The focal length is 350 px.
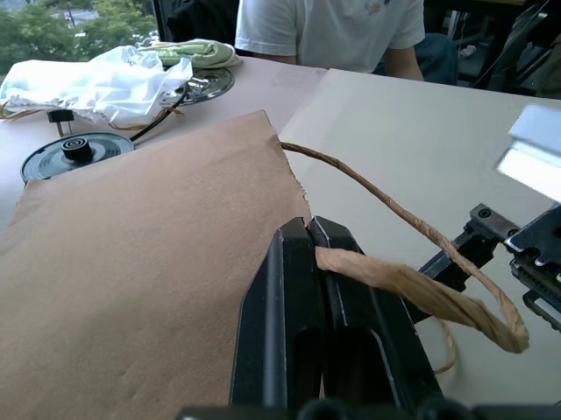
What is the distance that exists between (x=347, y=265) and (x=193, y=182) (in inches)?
3.62

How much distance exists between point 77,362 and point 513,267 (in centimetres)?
16.3

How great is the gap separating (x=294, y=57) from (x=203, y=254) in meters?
0.82

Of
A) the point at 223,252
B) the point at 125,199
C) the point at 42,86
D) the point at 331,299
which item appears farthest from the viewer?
the point at 42,86

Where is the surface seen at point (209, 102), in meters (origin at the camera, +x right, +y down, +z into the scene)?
(-0.106, -0.170, 0.526)

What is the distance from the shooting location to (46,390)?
9.3 centimetres

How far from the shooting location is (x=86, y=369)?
3.74 inches

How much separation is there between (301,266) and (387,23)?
0.88 meters

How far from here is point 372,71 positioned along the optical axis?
2.786 feet

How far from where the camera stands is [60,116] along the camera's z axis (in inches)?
17.27

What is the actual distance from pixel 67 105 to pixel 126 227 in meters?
0.41

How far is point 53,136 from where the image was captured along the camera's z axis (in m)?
0.44

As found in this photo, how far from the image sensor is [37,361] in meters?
0.10

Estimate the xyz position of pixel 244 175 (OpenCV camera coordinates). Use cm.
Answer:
(-1.4, -1.5, 13.6)

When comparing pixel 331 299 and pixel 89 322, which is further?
pixel 89 322

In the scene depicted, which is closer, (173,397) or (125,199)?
(173,397)

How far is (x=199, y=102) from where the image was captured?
0.53 meters

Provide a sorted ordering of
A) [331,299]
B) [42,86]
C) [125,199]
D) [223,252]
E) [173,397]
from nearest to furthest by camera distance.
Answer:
[331,299], [173,397], [223,252], [125,199], [42,86]

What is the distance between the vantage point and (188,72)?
0.52m

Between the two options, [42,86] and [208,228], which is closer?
[208,228]

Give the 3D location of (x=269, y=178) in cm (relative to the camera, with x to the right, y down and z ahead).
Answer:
(-0.3, -1.3, 13.1)

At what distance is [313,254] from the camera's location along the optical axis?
7.3cm

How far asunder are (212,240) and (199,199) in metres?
0.02
